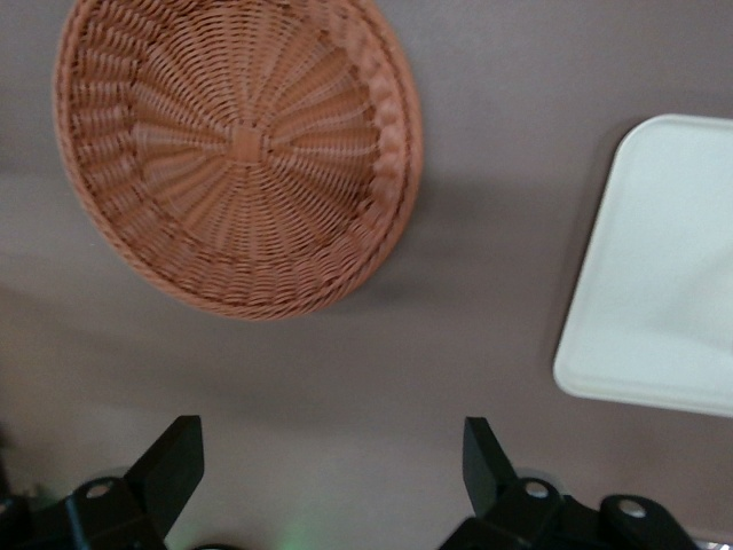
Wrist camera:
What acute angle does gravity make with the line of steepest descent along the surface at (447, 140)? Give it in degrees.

90

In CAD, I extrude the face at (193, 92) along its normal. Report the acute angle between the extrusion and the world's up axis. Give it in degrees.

4

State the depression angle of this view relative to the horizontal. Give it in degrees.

68

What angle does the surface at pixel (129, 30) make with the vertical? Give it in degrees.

32

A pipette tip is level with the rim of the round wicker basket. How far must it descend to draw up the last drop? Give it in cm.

5

